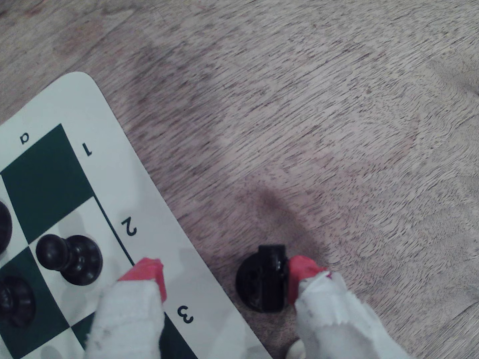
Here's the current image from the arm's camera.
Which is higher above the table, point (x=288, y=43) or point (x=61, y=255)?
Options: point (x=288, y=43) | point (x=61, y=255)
point (x=61, y=255)
